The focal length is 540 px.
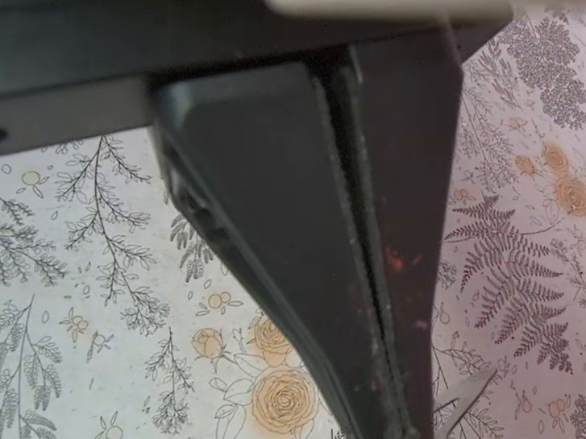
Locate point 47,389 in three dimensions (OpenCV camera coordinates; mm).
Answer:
(-125, 89, 351)

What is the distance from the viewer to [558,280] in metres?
0.423

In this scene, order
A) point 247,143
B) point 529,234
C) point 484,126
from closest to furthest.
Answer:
point 247,143
point 529,234
point 484,126

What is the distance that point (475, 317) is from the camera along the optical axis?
0.398 meters

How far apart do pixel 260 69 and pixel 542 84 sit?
0.528 meters

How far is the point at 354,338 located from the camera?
9.1 centimetres

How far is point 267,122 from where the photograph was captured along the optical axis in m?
0.081

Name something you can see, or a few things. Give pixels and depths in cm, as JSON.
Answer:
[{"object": "floral worktop", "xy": [80, 362], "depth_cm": 36.0}]

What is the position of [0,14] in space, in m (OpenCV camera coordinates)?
(-0.030, -0.021, 0.075)

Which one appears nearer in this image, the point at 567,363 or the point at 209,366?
the point at 209,366

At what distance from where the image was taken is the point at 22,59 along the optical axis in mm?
75

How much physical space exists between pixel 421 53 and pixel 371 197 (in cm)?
2.3

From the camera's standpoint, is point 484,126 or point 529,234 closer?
point 529,234

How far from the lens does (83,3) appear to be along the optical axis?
0.077 m

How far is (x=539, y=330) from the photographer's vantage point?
400mm

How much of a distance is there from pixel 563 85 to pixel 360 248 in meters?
0.536

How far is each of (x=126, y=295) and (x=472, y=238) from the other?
24.9 centimetres

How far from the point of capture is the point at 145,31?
0.077 m
